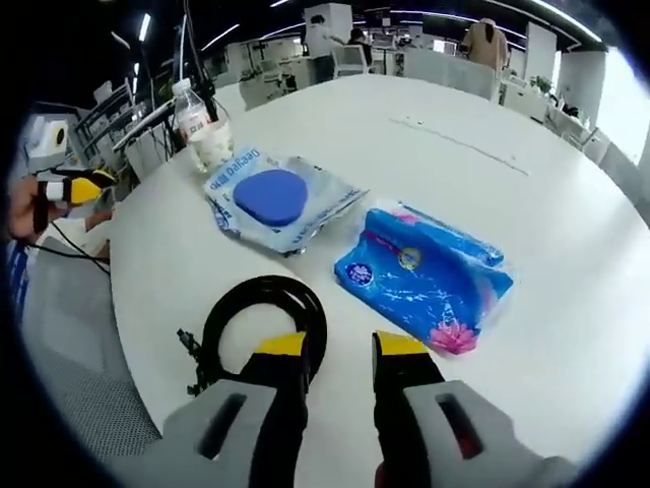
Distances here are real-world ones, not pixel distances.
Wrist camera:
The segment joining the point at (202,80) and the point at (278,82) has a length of 434.8 cm.
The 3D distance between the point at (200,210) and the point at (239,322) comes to 18.4 cm.
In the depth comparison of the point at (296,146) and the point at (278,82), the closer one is the point at (296,146).
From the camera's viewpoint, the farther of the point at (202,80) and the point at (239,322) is the point at (202,80).
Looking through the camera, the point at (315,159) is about 30.0 cm away.
